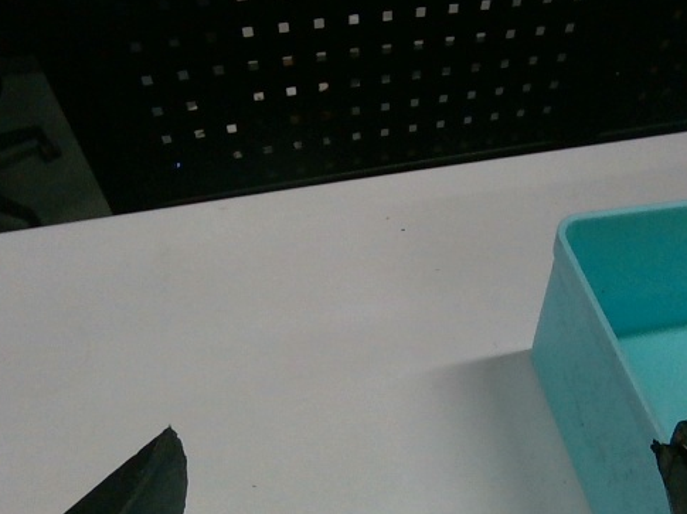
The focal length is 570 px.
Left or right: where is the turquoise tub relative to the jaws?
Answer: Right
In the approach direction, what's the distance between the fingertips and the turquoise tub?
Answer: Around 210 millimetres
